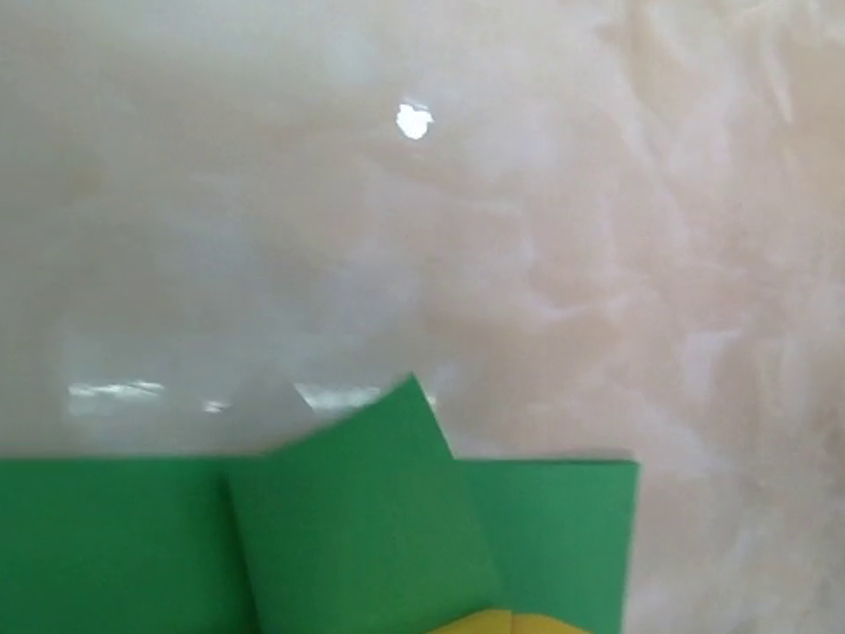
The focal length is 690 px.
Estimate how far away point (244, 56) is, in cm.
7.4
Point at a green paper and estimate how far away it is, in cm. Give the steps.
Position in the image: (366, 547)
Edge pixels: (250, 571), (468, 487)
Size in pixels = √((468 - 250)² + (571 - 487)²) = 234 px
Physical size ≈ 2.9 cm
Depth = focal length · physical size / size in pixels = 690 · 2.9 / 234 = 8.6 cm
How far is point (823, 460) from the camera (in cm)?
17.1
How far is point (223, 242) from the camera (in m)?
0.074
